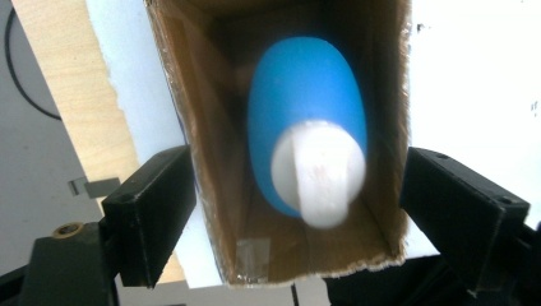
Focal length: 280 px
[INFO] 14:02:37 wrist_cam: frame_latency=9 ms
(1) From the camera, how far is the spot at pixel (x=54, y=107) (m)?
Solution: 0.983 m
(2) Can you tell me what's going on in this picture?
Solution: A blue bottle with a white top sits in an open brown box, seen from above. Black gripper fingers are on either side of the box, which rests on a pale surface. Some light wood and a grey area show on the left.
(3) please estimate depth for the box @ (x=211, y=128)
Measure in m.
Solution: 0.152 m
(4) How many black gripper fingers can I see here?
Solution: Two
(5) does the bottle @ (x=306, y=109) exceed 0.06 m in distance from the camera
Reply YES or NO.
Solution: YES
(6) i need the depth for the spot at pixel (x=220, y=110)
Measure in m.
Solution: 0.178 m
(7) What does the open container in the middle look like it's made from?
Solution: Brown cardboard
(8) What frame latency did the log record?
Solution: The log recorded a frame latency of 9 ms.
